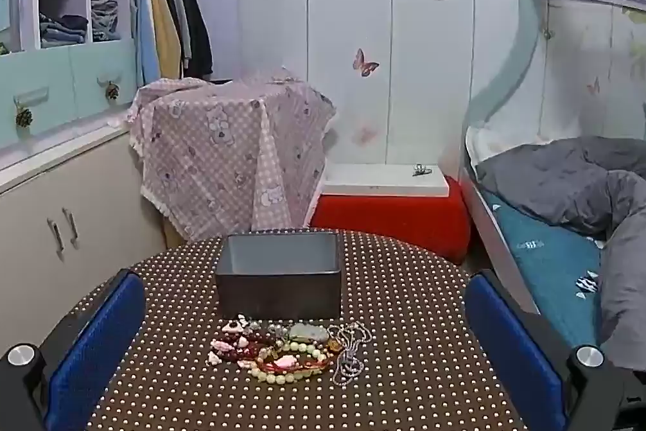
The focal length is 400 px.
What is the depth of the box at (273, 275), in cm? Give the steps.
Actual size ≈ 13.7 cm
Edges: (216, 275), (341, 275)
Size in the image = 341 - 216 = 125 px
Distance = focal length · actual size / size in the image = 400 · 13.7 / 125 = 43.8 cm
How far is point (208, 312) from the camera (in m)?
0.45
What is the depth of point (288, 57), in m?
1.86
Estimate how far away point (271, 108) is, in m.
1.27
